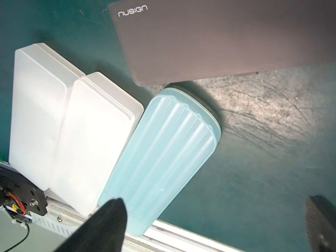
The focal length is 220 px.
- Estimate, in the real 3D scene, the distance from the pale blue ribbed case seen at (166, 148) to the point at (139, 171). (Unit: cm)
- 5.2cm
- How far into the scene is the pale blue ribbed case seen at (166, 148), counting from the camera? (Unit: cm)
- 22.6cm
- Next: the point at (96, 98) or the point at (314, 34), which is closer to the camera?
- the point at (314, 34)
